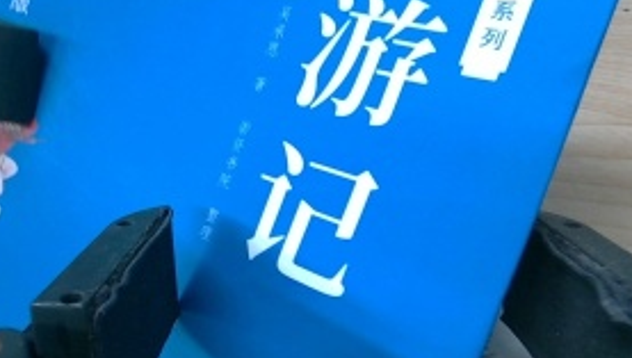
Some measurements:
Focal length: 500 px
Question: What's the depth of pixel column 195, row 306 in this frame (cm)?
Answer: 9.1 centimeters

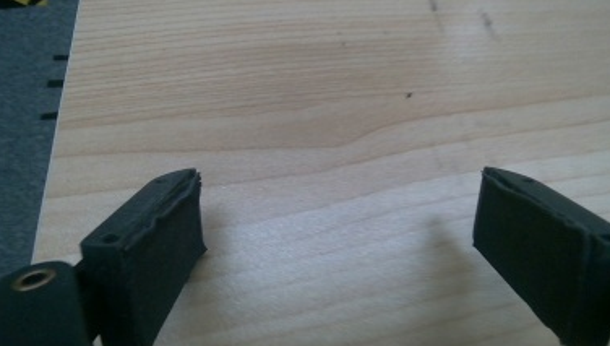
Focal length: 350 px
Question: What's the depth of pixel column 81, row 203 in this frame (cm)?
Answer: 11.1 centimeters

